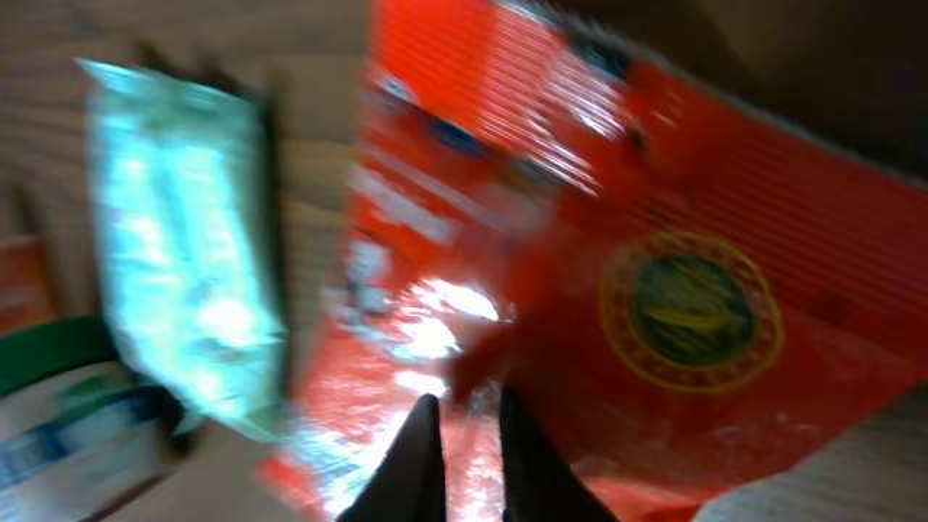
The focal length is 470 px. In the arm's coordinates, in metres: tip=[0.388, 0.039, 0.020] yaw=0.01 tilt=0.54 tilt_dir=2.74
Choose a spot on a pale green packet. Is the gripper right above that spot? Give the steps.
Pale green packet: pixel (179, 180)
Spot straight below the gripper: (466, 423)
Offset right in the picture ≈ -0.107 m
Offset up in the picture ≈ 0.046 m
Picture right, in the arm's axes = (cos(yaw), sin(yaw)) = (cos(0.01), sin(0.01)) = (1.000, 0.010)
Picture up, in the arm's axes = (-sin(yaw), cos(yaw)) = (-0.010, 1.000)
Move = offset right * picture right + offset up * picture up = -0.107 * (1.000, 0.010) + 0.046 * (-0.010, 1.000) = (-0.107, 0.045) m
Target = tip + move = (0.388, 0.039) + (-0.107, 0.045) = (0.281, 0.084) m
Distance to move = sqrt((-0.107)^2 + 0.045^2) = 0.116 m
Lined up (within 0.02 m)? 0.116 >= 0.02, so no
